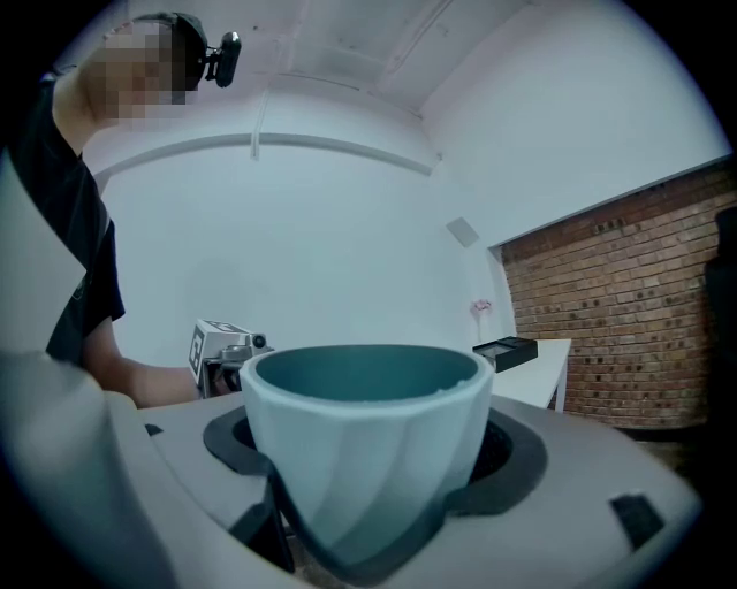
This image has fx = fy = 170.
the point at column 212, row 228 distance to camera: 56 cm
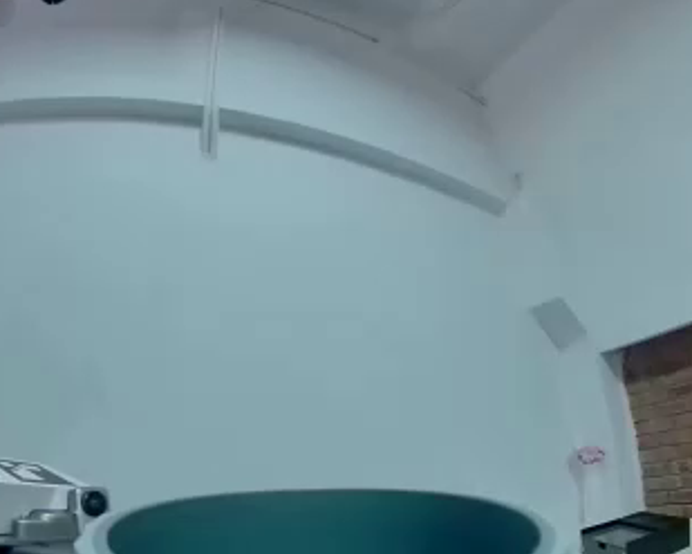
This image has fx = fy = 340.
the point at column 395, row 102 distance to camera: 144 cm
